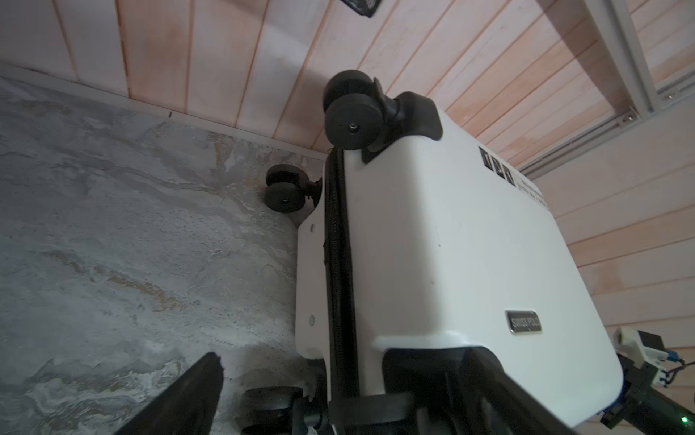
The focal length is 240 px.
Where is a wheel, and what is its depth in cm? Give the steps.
Position in the image: (286, 200)
Edges: (264, 197), (304, 197)
Size in the image = 304 - 264 = 40 px
Real size ≈ 5.5 cm
Distance from the camera = focal length · real size / size in the image = 240 · 5.5 / 40 = 33.0 cm
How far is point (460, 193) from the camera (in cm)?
21.7
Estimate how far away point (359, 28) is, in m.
0.32
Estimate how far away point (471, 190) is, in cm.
23.1
